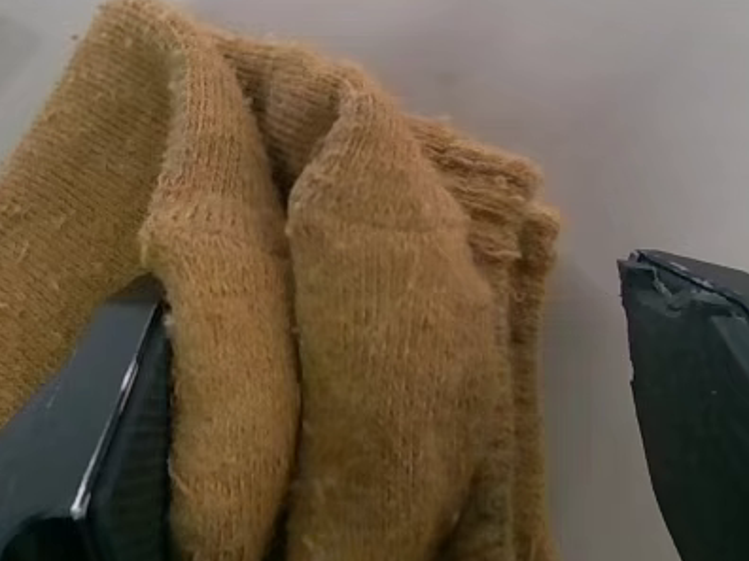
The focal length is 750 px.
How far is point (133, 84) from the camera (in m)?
0.105
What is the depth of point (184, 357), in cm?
7.4
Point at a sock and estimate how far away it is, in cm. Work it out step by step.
Location: (307, 374)
Endpoints: (176, 559), (325, 58)
Size in the image = √((325 − 176)² + (559 − 58)²) = 523 px
Actual size ≈ 5.8 cm
Depth = focal length × actual size ÷ size in the image = 750 × 5.8 ÷ 523 = 8.3 cm
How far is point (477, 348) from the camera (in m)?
0.081
